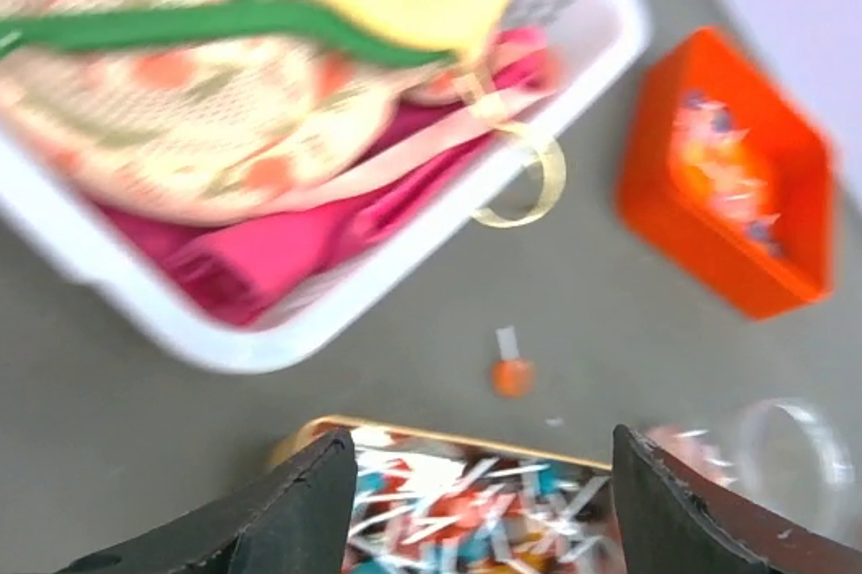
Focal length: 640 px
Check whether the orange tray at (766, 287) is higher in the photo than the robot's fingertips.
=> Yes.
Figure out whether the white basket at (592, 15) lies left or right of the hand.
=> Right.
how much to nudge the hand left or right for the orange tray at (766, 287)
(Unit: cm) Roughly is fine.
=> 23 centimeters to the right, approximately.
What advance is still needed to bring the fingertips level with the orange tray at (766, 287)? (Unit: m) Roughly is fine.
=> About 0.29 meters along the axis.
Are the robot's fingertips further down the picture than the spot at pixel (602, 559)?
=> No.
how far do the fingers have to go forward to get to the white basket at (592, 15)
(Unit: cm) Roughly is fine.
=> About 33 centimeters, forward only.
